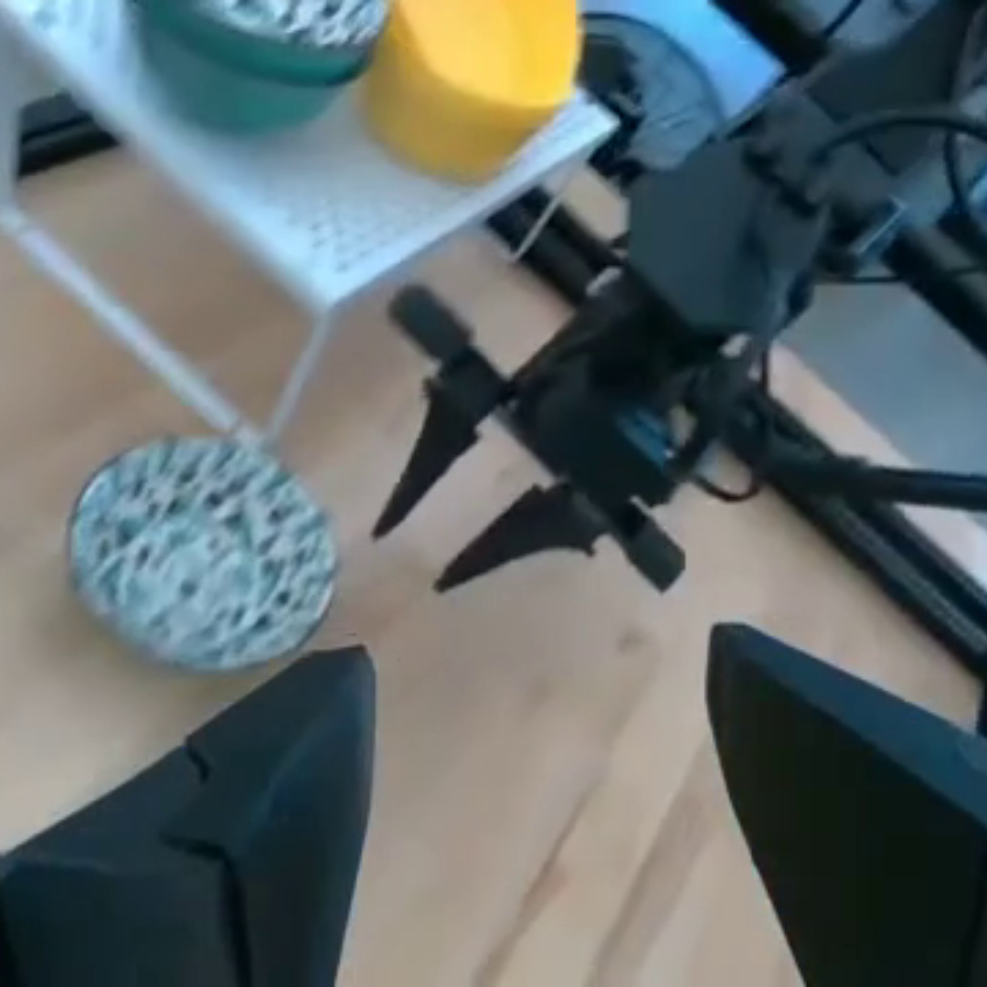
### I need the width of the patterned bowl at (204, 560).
My estimate is 0.116 meters.

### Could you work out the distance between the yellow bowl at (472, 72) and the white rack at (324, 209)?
0.098 meters

